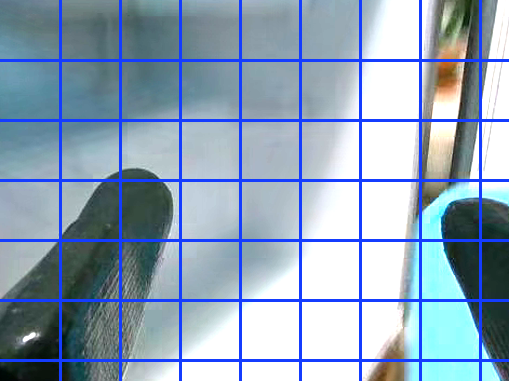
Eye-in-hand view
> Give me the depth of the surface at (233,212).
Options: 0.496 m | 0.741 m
0.496 m
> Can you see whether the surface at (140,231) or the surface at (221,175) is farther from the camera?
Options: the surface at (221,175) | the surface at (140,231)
the surface at (221,175)
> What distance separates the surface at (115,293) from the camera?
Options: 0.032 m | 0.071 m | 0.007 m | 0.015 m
0.071 m
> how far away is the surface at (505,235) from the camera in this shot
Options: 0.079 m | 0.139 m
0.079 m
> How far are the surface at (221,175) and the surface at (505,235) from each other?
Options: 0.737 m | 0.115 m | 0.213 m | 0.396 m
0.396 m
